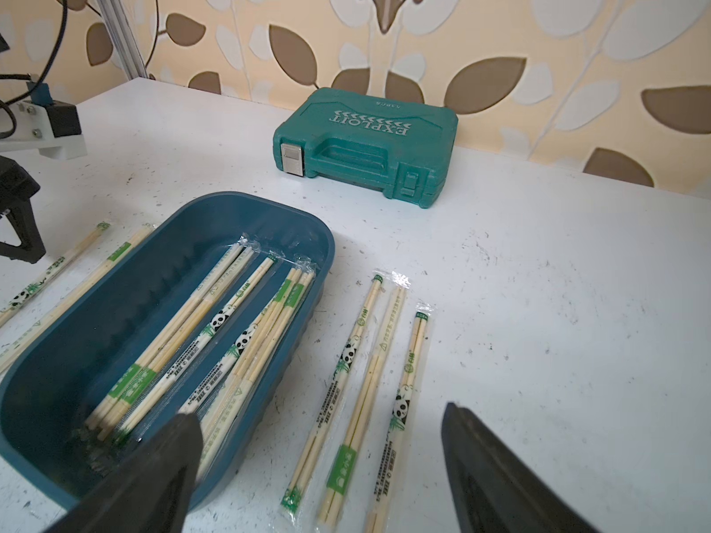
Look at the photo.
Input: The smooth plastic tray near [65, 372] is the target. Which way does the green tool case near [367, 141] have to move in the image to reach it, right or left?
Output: left
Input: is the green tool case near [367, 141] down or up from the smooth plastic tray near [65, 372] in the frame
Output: up
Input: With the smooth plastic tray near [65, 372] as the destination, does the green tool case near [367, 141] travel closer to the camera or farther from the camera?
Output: closer
